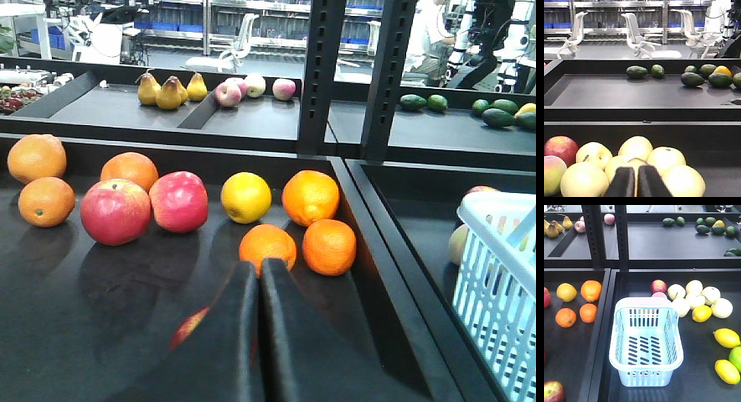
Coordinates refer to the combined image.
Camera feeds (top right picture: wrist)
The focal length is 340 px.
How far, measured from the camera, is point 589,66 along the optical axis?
5.289ft

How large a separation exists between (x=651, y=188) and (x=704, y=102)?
3.646 ft

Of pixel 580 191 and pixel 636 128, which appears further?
pixel 636 128

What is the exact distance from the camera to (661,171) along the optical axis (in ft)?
2.071

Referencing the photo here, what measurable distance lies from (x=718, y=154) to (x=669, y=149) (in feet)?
0.608

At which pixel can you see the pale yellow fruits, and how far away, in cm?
[584,185], 57.2 cm

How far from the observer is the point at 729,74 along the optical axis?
1415 mm

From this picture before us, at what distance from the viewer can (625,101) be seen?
119.1 centimetres

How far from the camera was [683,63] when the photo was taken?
1609mm

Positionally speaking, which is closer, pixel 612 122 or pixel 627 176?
pixel 627 176

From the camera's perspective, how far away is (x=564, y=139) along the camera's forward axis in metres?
0.729

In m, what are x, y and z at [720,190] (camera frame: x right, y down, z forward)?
(0.152, 0.180, 0.656)

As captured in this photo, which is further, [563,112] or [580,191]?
[563,112]

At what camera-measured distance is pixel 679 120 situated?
0.918m

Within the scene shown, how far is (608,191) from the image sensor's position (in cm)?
9.3

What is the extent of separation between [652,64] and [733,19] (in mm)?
1209

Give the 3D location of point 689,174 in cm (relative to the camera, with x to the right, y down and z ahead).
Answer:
(8.1, 13.2, 57.7)

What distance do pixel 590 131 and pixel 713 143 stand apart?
30.2 centimetres
